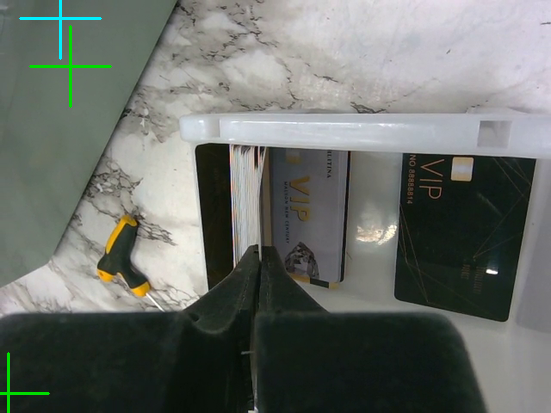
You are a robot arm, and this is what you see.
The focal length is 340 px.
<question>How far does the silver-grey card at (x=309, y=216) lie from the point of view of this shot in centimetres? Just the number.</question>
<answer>20.0</answer>
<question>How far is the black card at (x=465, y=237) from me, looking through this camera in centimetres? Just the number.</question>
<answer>16.2</answer>
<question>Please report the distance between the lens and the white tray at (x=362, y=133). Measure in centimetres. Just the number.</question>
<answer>9.9</answer>
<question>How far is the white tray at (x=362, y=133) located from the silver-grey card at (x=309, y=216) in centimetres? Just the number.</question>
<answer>10.5</answer>
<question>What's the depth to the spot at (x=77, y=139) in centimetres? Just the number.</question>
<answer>22.9</answer>
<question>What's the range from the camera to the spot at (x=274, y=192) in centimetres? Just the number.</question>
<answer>20.4</answer>
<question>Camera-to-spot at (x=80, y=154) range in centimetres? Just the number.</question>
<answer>24.6</answer>
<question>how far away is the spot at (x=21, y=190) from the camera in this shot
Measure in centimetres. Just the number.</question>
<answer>22.1</answer>
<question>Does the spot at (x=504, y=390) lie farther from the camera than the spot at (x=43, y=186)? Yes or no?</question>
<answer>no</answer>
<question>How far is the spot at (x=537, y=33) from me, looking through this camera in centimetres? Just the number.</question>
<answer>13.4</answer>
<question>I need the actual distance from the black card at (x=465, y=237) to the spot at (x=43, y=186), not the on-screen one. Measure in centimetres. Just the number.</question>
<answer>27.0</answer>
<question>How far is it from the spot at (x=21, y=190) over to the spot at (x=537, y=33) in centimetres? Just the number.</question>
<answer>29.3</answer>
